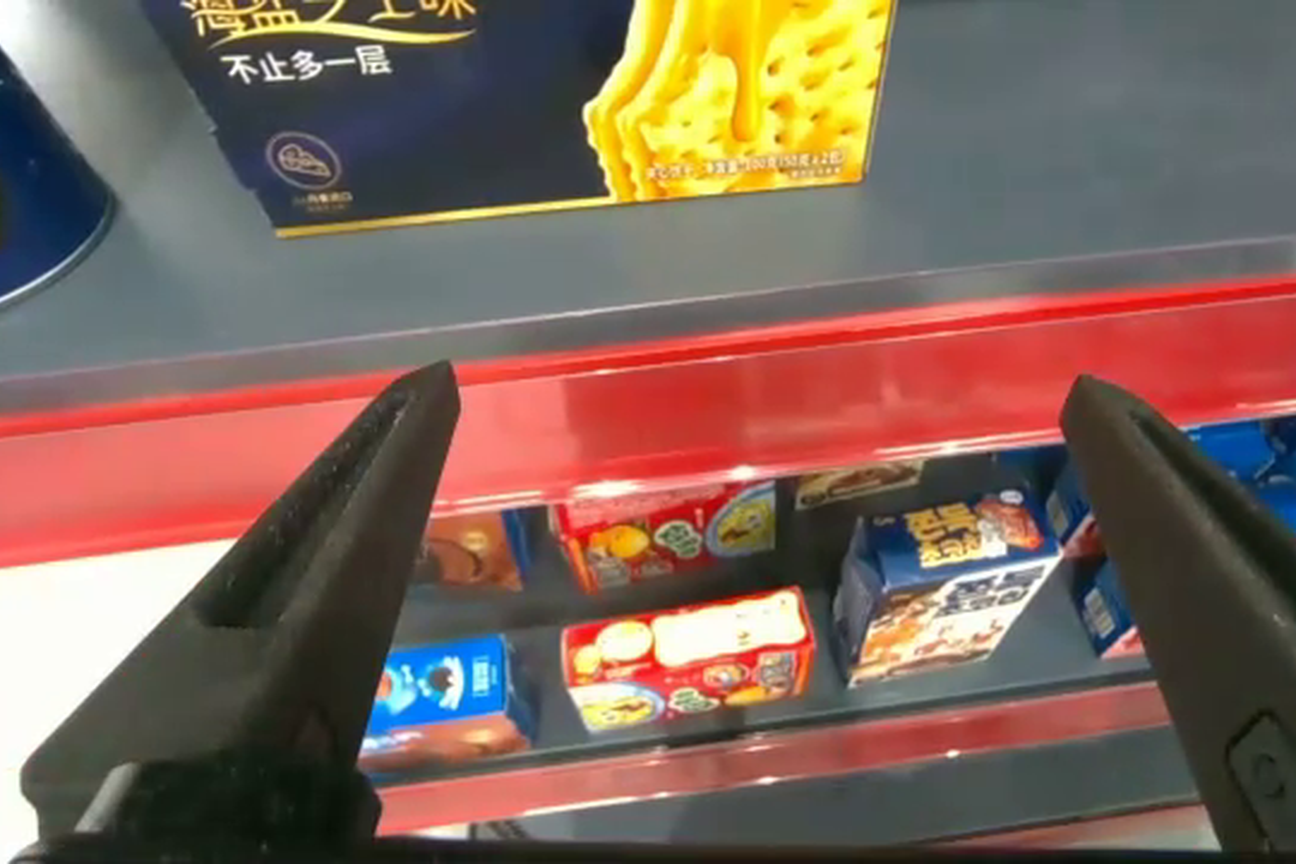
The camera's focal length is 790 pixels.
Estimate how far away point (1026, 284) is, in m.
0.194
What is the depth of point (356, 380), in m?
0.189
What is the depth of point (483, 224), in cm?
20.5
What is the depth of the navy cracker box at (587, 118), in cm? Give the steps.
Real span ≈ 15.3 cm
Endpoints: (212, 118), (872, 118)
Apparent span = 872 - 212 = 660 px
Distance = focal length · real span / apparent span = 790 · 15.3 / 660 = 18.3 cm
